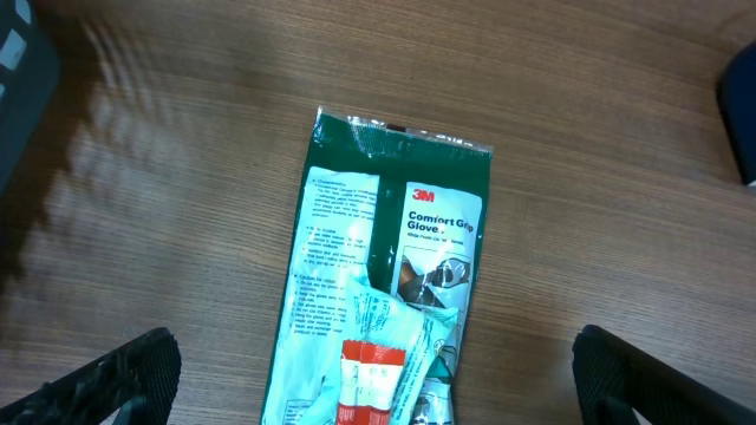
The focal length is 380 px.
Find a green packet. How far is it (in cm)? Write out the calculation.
Pixel: (390, 222)
Edges: (289, 266), (469, 296)
Size in the image = √((469 - 289)² + (296 - 266)²) = 182 px
Physical size ≈ 12.7 cm
Depth = focal length · physical size / size in the image = 380 · 12.7 / 182 = 26.5 cm
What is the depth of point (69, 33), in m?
0.279
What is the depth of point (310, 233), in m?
0.264
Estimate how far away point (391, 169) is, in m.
0.282
